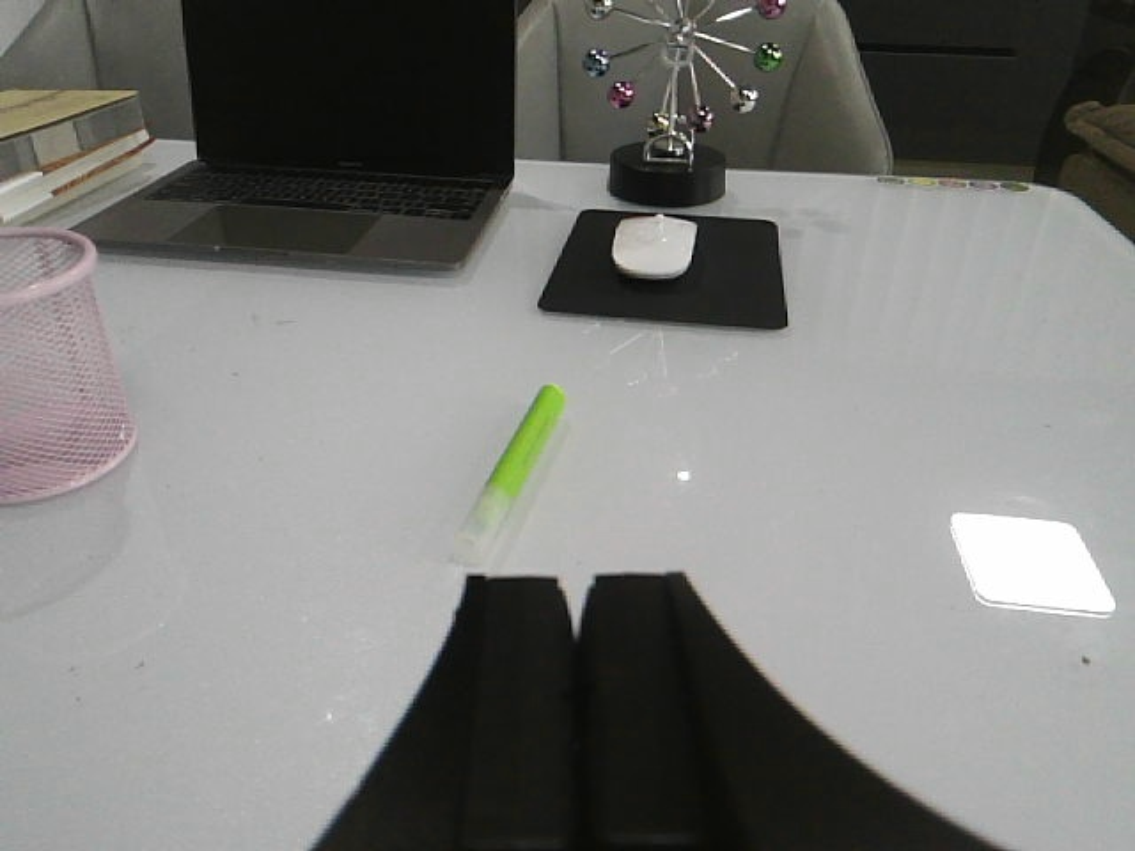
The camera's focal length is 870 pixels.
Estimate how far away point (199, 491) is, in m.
0.41
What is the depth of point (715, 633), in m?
0.10
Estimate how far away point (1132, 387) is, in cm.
50.2
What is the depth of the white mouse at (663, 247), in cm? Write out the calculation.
Real size ≈ 5.6 cm
Endpoints: (612, 247), (692, 247)
Size in the image = 692 − 612 = 80 px
Depth = focal length × real size ÷ size in the image = 870 × 5.6 ÷ 80 = 60.9 cm
